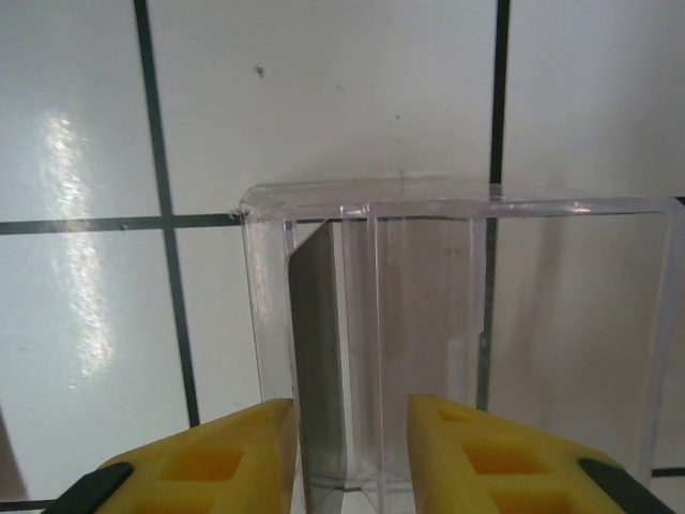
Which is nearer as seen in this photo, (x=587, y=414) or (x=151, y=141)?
(x=151, y=141)

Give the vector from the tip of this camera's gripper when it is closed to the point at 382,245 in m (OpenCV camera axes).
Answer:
(0.010, -0.039, 0.032)

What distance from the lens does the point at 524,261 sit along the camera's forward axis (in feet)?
0.44

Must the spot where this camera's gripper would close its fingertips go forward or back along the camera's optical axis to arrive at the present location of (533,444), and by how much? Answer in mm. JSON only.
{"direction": "back", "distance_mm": 27}

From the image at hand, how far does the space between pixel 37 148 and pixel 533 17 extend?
0.482ft

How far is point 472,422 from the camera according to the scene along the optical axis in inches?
2.95

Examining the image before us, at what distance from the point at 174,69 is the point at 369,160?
0.199 ft

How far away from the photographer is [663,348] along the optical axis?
143 millimetres

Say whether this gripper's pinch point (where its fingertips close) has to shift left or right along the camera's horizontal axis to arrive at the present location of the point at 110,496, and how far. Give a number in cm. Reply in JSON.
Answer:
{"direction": "left", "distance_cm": 3.3}

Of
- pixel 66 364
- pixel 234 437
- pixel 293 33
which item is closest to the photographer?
pixel 234 437

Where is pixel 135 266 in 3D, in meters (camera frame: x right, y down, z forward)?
(-0.064, 0.001, 0.131)

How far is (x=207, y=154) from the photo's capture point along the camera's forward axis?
0.12 meters

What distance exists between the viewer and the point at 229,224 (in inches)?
5.07

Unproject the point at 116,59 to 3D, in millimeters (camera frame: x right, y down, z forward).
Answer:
(-63, -56, 117)

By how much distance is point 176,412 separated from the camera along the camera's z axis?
14.4 centimetres

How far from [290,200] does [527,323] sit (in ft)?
0.28

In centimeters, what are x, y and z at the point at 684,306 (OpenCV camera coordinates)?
(11.4, 1.5, 13.9)

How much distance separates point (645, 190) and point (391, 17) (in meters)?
0.09

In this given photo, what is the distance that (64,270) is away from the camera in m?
0.13

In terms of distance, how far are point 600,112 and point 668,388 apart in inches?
3.88

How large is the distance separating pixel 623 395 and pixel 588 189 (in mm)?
75

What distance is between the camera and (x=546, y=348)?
14.1cm

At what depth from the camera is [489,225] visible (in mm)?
130

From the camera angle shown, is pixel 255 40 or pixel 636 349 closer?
pixel 255 40

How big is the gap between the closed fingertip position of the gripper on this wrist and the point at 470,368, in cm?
6.3

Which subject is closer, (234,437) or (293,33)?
(234,437)

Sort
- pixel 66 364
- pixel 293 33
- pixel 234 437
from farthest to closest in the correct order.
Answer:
pixel 66 364, pixel 293 33, pixel 234 437
